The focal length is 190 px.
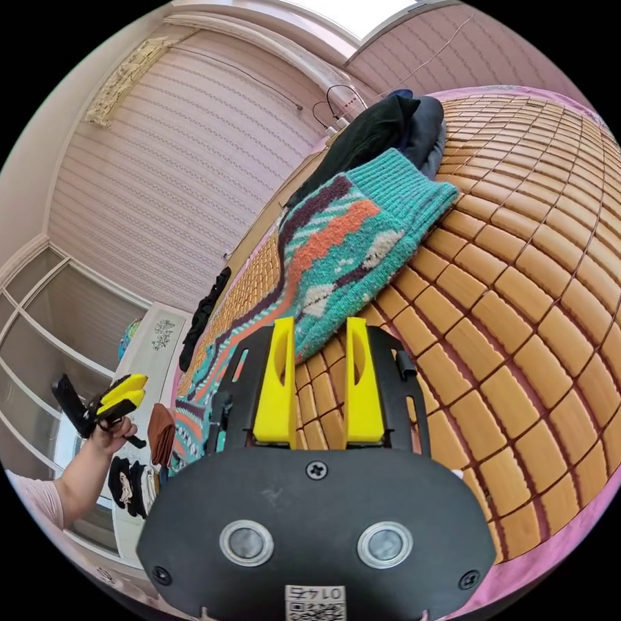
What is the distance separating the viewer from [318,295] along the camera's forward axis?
0.201 m

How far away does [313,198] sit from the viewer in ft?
0.683

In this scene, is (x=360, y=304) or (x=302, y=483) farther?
(x=360, y=304)

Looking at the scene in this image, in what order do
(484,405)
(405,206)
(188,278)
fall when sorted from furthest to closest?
1. (188,278)
2. (405,206)
3. (484,405)

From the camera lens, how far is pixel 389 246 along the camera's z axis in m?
0.157

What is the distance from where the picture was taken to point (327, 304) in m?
0.192

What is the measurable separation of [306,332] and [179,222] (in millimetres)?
2037

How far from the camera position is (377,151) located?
0.604ft

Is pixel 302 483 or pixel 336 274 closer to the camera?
pixel 302 483

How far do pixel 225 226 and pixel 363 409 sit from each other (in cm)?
202.4

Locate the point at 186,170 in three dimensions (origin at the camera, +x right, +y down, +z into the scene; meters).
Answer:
(-1.104, -1.236, 1.251)

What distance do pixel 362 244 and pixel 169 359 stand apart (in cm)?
209.5

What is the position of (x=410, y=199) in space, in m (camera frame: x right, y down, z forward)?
(0.095, -0.108, 0.155)

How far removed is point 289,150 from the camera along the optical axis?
4.517 ft

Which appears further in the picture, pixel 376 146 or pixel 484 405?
pixel 376 146

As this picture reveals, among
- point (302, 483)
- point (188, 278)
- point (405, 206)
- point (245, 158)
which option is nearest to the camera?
point (302, 483)

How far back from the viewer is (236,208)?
5.310 feet

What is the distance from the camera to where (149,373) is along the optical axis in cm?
136.9

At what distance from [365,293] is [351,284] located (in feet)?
0.051

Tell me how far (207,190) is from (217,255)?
2.169ft

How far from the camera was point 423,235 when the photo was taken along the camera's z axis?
15.2cm

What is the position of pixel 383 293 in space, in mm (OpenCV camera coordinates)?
(68, -17, 175)

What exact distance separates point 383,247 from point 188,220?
2.035 meters
